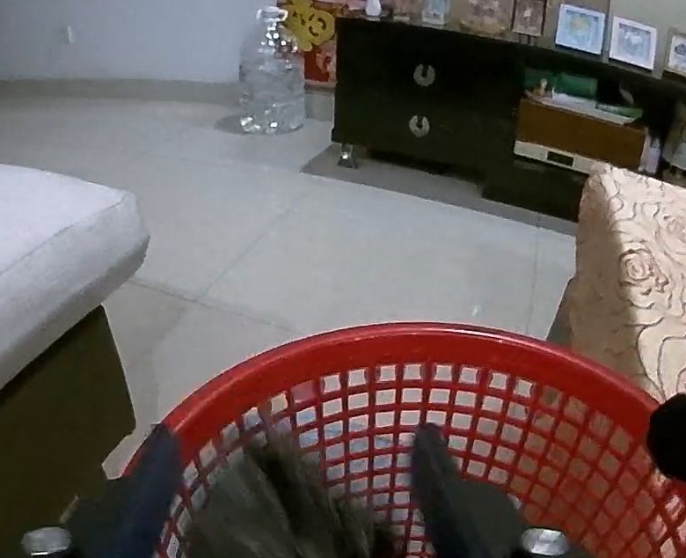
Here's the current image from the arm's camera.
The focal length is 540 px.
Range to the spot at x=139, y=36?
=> 205.8 centimetres
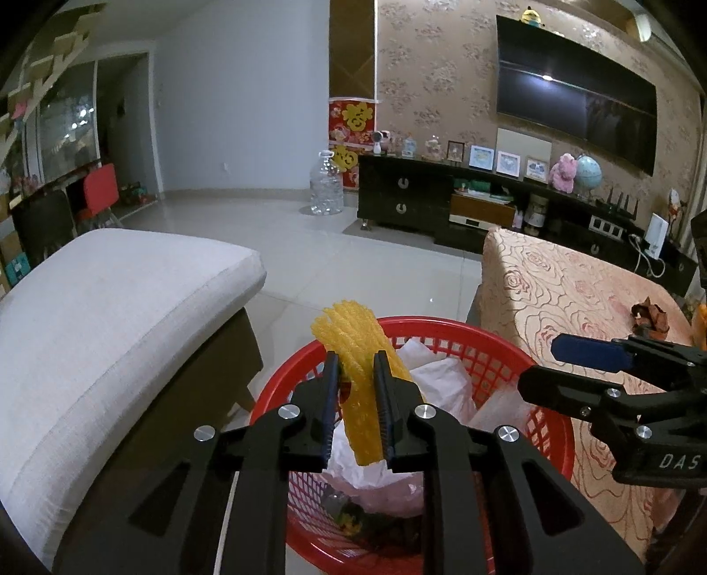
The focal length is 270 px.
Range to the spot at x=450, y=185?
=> 125.1 centimetres
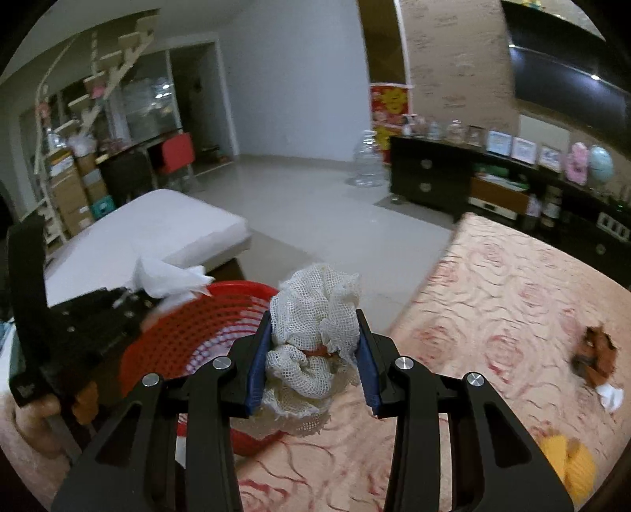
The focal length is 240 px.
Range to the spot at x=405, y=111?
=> 143.3 centimetres
